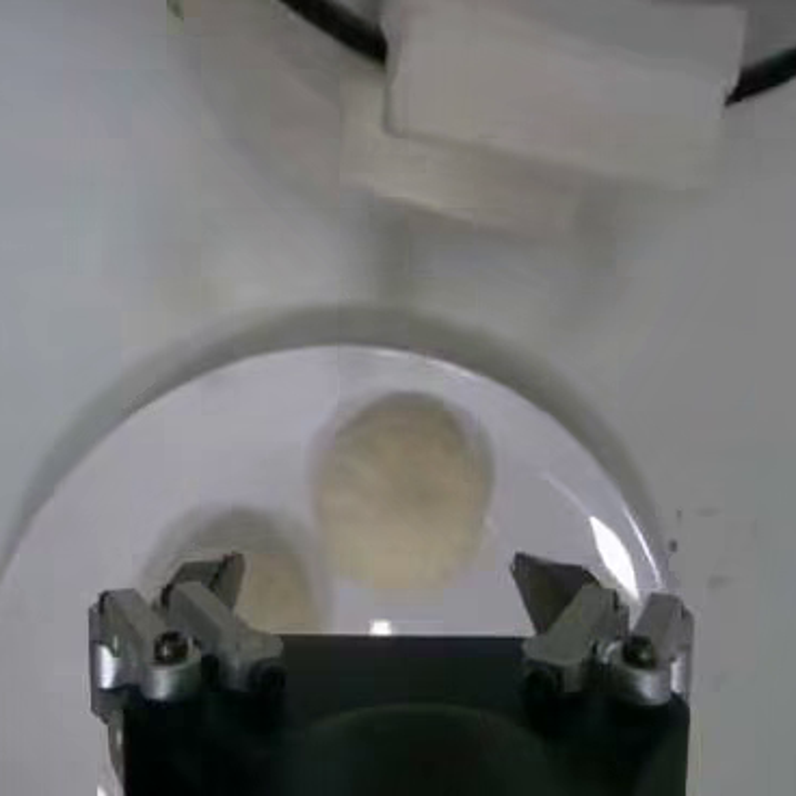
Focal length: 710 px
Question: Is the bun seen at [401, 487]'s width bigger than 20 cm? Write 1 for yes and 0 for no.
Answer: 0

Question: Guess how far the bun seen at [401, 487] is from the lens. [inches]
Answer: Roughly 13.0 in from the viewpoint.

